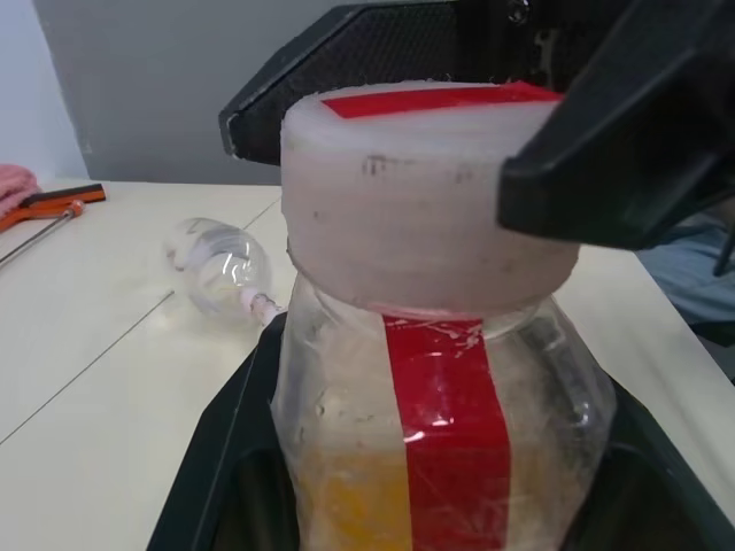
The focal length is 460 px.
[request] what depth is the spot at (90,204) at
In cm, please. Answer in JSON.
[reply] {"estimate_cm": 60}
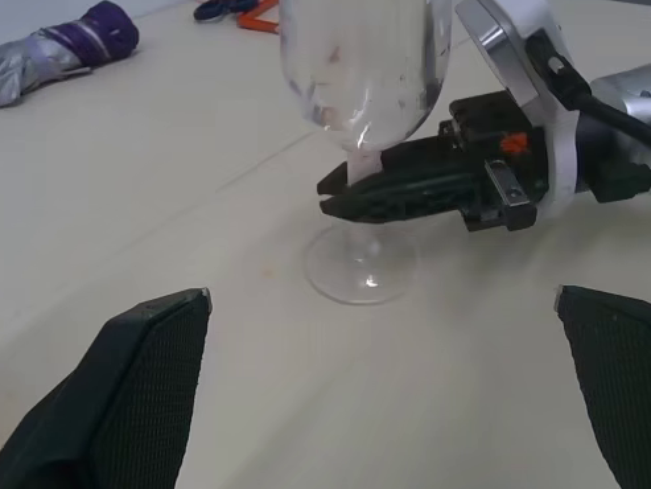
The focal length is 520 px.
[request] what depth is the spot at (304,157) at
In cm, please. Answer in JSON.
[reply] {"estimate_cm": 39}
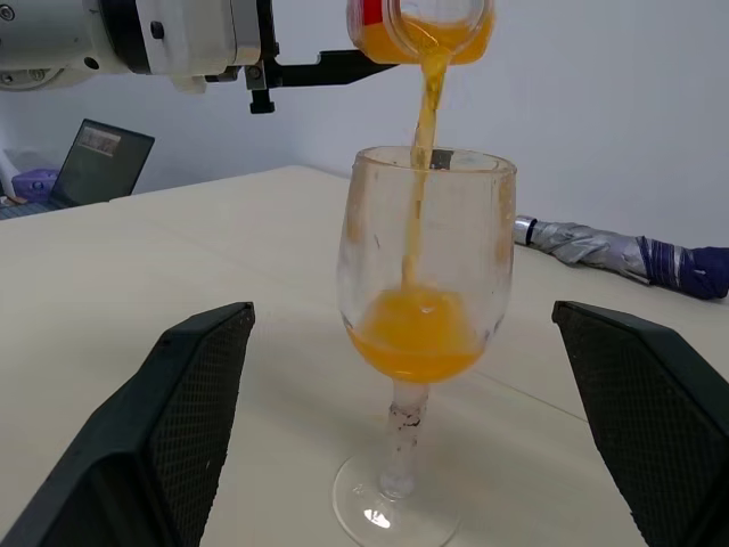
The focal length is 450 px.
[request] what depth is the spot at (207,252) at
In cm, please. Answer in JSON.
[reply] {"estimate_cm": 52}
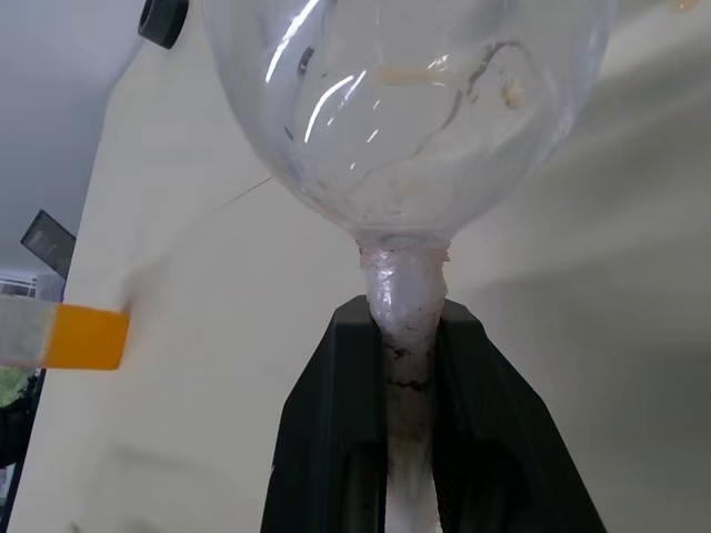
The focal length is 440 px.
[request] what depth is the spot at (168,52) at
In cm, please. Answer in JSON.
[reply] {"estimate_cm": 54}
